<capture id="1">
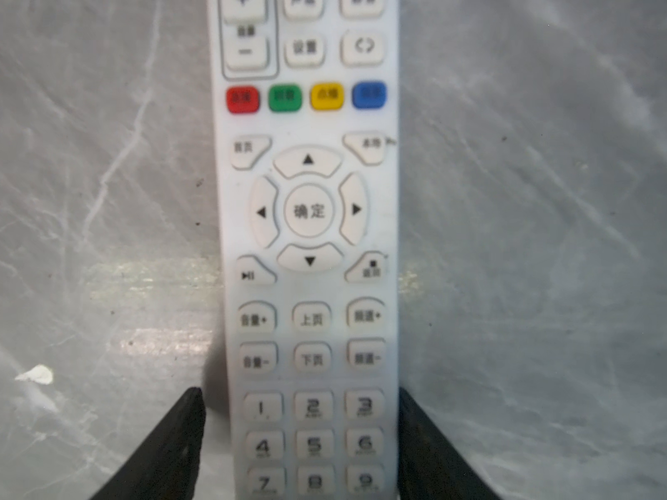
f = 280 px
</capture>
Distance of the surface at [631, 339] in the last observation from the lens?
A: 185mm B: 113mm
B
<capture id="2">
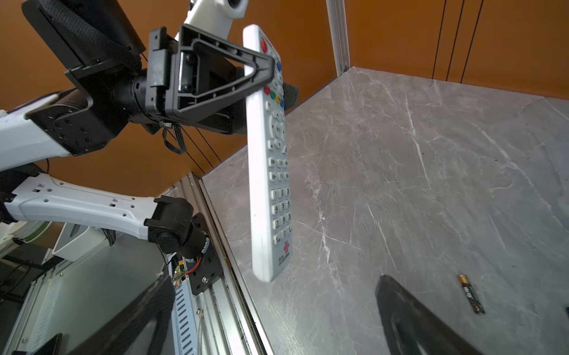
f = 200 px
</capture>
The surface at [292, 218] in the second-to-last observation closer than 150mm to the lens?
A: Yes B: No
A
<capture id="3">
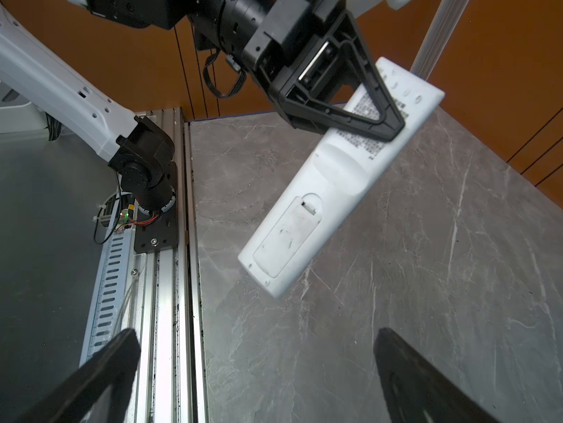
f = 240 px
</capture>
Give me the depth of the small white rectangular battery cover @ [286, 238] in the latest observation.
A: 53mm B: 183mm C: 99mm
B
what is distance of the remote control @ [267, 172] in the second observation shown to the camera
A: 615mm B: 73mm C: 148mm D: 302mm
C
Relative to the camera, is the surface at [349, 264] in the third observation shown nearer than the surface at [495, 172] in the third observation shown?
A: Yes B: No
A
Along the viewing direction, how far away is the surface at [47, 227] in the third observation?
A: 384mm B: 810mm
A
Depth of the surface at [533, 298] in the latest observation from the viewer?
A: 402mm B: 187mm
A
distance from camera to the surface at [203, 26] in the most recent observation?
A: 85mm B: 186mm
B
